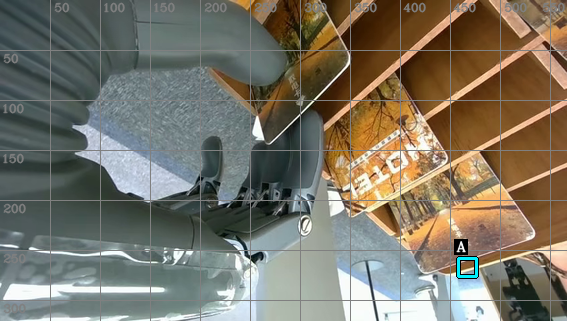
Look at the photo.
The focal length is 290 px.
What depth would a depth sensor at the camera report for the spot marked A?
about 14.4 centimeters
